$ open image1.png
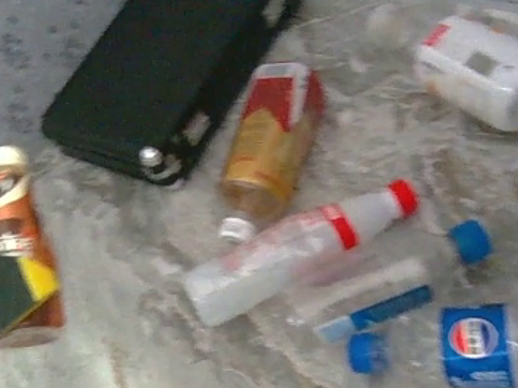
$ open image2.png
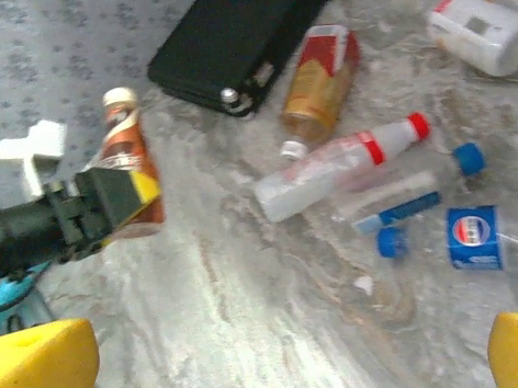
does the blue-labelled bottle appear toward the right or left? right
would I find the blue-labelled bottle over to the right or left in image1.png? right
